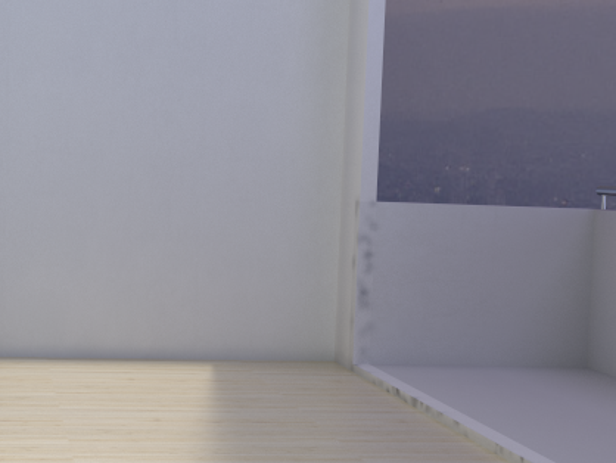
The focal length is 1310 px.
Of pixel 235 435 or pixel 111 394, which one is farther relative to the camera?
pixel 111 394

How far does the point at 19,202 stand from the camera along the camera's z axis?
589 cm

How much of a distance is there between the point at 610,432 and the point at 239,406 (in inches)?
53.0

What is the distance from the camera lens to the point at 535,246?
6.14m

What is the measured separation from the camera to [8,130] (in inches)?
231

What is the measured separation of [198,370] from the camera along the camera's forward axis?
5.76m

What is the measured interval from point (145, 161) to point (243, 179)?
47 centimetres

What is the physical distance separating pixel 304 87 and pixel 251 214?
2.12 ft

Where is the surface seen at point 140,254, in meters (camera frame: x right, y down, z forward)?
(-0.78, 0.11, 6.04)

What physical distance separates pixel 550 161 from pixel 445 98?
95cm

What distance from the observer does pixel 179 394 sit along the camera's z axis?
5119mm

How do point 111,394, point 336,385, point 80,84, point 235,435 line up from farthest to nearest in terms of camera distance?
1. point 80,84
2. point 336,385
3. point 111,394
4. point 235,435

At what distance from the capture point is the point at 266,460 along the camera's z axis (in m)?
4.00

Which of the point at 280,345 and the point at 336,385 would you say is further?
the point at 280,345

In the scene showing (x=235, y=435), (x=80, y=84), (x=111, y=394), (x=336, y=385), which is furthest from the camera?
(x=80, y=84)

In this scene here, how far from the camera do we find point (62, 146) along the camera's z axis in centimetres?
593

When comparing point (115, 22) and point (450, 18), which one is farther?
point (450, 18)

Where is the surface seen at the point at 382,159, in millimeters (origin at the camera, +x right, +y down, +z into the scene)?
(553, -536, 9900)

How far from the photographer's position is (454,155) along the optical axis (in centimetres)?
954

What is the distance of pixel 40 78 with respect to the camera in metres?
5.89

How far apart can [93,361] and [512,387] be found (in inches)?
73.2

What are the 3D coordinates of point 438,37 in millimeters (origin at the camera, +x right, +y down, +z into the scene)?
(939, -1404, 9611)

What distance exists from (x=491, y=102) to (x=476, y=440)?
205 inches
